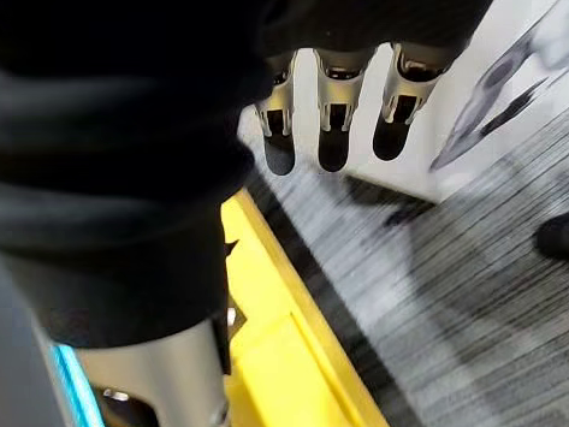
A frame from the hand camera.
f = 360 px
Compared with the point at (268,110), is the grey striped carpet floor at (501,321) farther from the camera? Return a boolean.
true
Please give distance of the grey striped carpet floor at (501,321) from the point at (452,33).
21.7 inches
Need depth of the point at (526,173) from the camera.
19.3 inches
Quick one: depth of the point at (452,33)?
2.6 inches
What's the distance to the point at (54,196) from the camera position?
2.0 inches
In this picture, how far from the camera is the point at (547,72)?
13.4 inches
